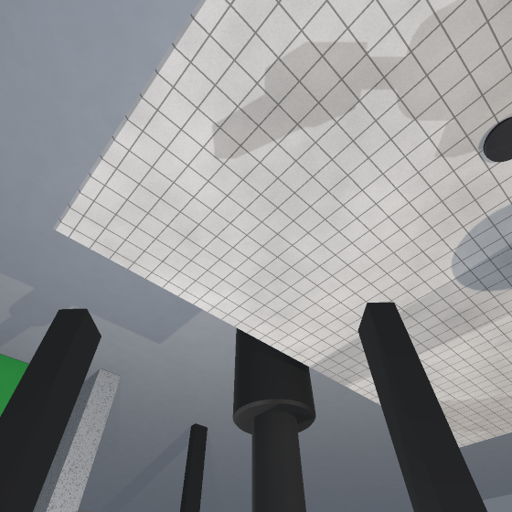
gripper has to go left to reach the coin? No.
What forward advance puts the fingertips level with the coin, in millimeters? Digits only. 95
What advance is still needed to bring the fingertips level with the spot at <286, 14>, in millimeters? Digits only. 99
